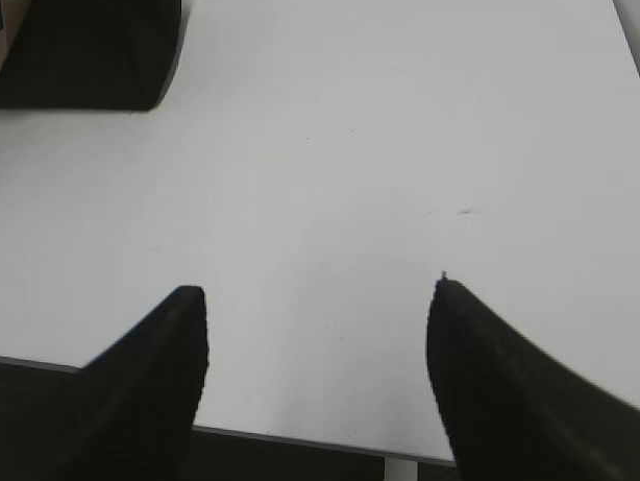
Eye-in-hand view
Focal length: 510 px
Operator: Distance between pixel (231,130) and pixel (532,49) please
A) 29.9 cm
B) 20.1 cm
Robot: A
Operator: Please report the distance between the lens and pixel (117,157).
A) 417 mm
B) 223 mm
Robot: A
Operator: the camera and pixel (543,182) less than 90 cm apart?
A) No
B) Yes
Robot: B
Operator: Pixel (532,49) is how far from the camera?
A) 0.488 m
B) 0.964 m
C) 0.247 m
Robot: A
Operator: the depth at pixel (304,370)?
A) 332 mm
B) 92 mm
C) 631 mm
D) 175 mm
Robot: A
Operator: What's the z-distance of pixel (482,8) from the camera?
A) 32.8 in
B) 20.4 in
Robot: B
